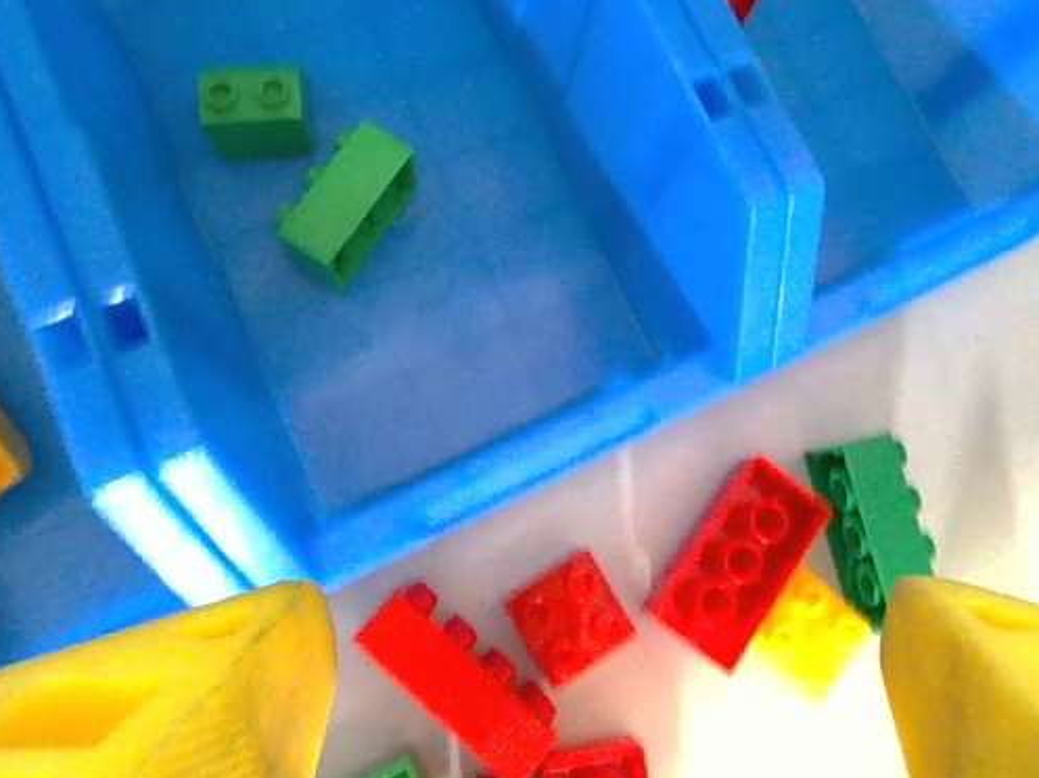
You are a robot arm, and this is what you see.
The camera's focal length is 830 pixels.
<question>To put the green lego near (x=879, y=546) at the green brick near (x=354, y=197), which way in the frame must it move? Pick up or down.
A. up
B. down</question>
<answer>A</answer>
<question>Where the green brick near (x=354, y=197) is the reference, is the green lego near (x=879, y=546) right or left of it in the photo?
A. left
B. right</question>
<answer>B</answer>
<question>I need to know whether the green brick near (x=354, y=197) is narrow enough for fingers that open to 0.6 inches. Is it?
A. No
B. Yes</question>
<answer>A</answer>
